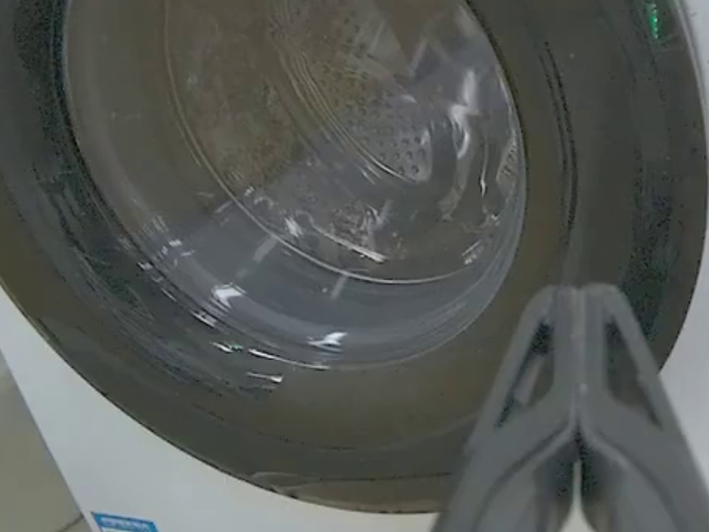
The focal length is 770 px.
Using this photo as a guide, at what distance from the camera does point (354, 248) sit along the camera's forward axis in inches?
21.62

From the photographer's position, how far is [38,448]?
1163mm

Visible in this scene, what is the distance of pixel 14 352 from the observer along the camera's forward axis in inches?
27.09

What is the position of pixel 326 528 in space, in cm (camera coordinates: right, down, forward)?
(-2.1, 20.7, 62.8)

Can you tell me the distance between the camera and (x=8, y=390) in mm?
1331

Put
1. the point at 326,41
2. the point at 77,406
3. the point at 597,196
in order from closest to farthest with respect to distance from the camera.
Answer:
the point at 597,196 → the point at 326,41 → the point at 77,406

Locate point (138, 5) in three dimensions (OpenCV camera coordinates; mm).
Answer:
(-127, -158, 512)

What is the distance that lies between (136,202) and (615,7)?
0.37 m

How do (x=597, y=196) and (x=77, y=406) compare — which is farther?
(x=77, y=406)

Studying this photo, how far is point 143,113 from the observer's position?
0.56m

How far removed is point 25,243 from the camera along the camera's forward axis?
1.894 feet

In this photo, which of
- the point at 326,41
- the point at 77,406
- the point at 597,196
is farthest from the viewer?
the point at 77,406

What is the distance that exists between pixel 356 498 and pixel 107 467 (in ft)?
0.89

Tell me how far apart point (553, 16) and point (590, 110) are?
46 millimetres

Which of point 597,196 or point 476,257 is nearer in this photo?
point 597,196

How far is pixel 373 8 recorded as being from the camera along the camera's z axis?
1.479 ft

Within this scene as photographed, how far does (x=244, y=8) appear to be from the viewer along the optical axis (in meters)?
0.49

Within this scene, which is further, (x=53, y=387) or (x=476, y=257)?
(x=53, y=387)

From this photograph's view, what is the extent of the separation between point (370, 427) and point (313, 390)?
0.05 metres

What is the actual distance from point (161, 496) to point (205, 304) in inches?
8.34

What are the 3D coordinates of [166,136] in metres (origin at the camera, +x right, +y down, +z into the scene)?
(-0.123, -0.087, 0.572)

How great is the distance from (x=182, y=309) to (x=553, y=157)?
310mm

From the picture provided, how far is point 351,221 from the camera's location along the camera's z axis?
543mm
